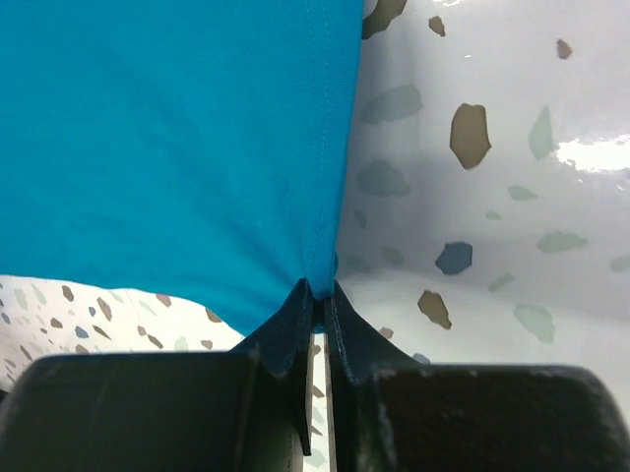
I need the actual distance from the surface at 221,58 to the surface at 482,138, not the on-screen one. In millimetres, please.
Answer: Estimated: 97 mm.
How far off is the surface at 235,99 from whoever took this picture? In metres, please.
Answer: Approximately 0.149 m.
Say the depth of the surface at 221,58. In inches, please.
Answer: Roughly 5.6 in from the viewpoint.
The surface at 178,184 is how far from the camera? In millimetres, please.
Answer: 188 mm.
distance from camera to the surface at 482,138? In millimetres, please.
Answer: The camera is 122 mm from the surface at 482,138.
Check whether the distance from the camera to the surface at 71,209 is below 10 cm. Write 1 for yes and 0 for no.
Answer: 0
